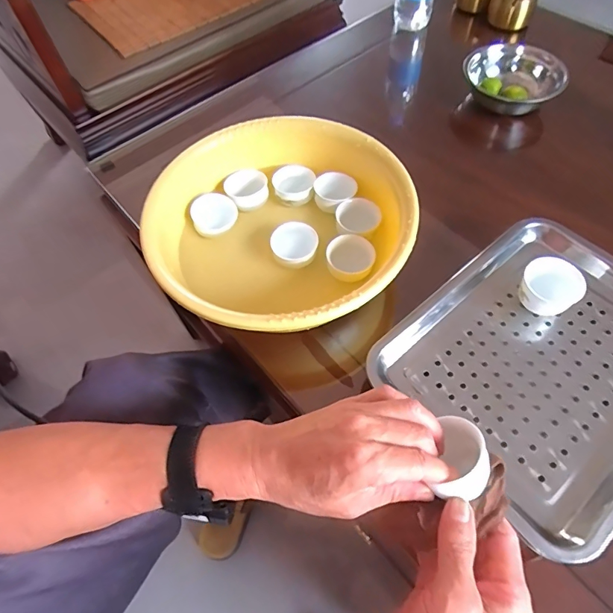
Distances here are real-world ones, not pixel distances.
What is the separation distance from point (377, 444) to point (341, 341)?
259 mm

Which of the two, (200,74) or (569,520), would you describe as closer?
(569,520)

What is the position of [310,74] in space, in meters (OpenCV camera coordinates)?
(0.007, -0.395, 0.724)

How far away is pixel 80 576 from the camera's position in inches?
14.57

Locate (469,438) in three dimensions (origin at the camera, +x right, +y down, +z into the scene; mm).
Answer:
(120, 97, 311)

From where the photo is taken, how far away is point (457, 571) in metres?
0.262

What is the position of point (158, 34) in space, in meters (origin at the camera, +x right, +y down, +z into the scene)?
(-0.384, -0.705, 1.099)

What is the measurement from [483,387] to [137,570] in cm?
38.4

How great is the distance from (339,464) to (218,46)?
1.081 metres

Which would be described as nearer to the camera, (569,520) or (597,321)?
(569,520)

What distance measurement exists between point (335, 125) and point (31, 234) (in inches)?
55.32

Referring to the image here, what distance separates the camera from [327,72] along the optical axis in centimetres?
74.3

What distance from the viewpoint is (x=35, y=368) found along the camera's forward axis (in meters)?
1.270

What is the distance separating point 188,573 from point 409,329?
700mm

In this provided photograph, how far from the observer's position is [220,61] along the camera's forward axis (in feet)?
3.478

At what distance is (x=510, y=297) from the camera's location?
0.458 meters

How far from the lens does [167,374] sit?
41.2 centimetres

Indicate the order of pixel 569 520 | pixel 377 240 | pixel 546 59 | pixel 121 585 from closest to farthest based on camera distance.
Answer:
1. pixel 569 520
2. pixel 121 585
3. pixel 377 240
4. pixel 546 59

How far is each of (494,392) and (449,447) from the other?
4.75 inches

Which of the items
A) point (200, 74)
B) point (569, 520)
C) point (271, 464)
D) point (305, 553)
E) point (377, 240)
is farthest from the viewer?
point (305, 553)

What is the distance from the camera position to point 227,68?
1090 millimetres

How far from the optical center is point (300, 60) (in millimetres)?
737
